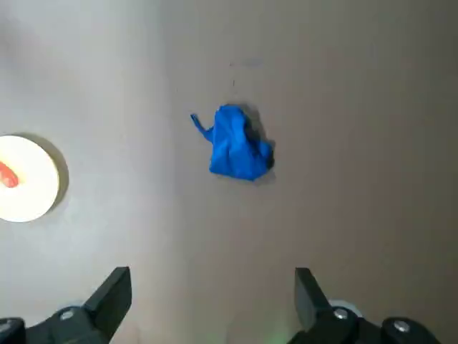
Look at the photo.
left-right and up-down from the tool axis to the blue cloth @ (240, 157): right by 1.1 in and up by 1.6 in
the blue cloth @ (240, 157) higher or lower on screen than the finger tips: higher
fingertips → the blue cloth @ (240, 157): 15.9 in
